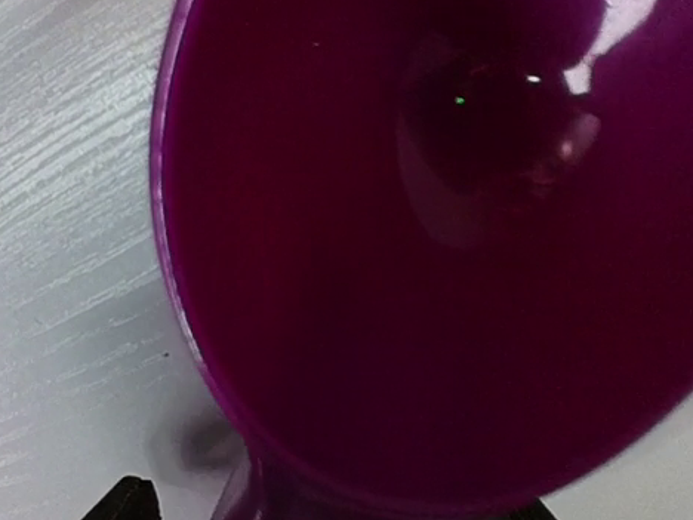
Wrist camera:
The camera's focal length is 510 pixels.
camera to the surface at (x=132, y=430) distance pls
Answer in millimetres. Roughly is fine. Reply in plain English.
91 millimetres.
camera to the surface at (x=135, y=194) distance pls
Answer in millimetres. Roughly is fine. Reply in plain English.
70 millimetres.
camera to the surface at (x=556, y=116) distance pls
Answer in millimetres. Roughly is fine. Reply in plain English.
66 millimetres.
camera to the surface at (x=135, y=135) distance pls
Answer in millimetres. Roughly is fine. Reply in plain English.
66 millimetres.
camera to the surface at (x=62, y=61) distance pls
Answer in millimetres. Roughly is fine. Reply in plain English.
60 millimetres.
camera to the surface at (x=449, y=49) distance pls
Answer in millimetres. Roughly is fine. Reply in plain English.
62 millimetres.
